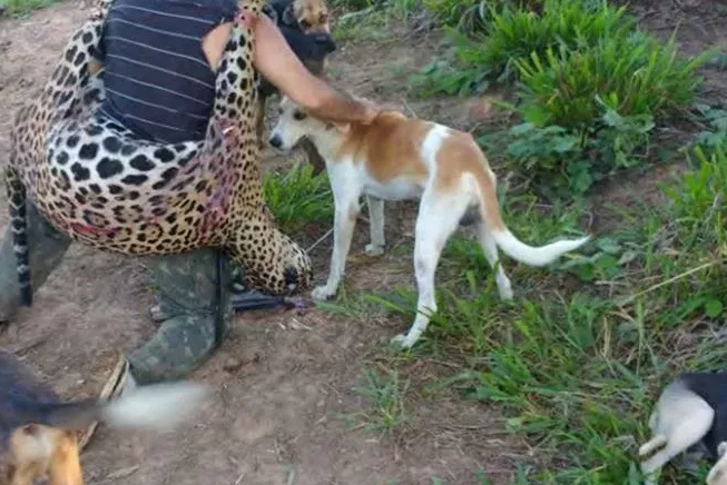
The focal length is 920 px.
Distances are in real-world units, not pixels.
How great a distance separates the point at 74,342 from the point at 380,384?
1.45 metres

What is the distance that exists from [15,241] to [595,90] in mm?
2857

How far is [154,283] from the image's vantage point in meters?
4.41

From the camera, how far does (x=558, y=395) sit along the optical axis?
3392 millimetres

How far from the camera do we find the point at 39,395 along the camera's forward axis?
2713mm

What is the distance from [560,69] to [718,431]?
7.44 ft

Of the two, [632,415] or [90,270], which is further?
[90,270]

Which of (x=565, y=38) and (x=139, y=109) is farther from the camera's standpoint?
(x=565, y=38)

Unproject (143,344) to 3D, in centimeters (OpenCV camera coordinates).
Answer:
(-99, 46, 406)

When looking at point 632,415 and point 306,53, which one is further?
point 306,53

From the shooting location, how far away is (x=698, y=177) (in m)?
3.78

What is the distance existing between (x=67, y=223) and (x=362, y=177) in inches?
52.1

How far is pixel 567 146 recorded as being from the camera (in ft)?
14.7

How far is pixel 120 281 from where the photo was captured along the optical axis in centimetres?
448

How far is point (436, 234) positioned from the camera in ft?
12.3

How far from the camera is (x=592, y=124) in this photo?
15.2 ft

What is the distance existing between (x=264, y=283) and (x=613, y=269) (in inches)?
57.6

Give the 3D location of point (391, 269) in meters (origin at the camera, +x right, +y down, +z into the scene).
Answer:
(0.13, 0.13, 4.40)

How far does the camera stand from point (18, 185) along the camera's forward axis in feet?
12.4

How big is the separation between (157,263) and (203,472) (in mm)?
851

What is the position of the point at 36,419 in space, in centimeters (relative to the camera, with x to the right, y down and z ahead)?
(-93, 50, 255)
